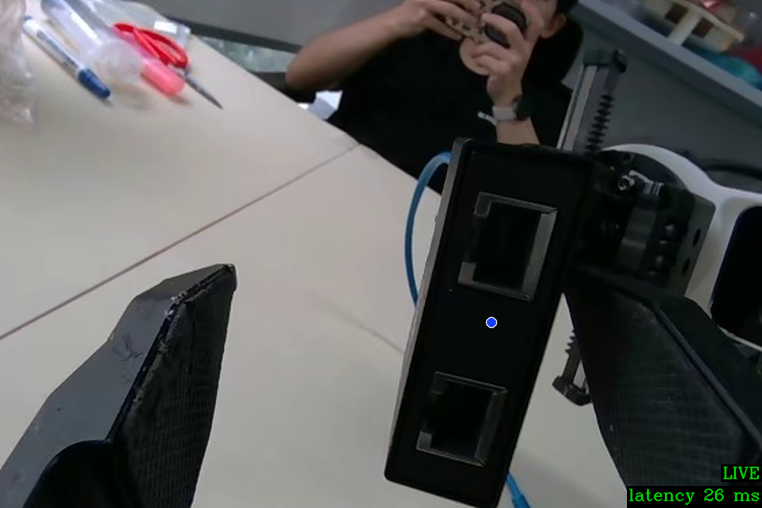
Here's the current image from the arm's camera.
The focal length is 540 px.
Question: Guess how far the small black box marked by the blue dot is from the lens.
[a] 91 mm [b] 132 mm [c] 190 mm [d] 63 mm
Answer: [a]

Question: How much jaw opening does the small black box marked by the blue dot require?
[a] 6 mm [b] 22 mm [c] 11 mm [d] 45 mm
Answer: [b]

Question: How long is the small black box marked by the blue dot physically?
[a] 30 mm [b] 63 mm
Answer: [b]

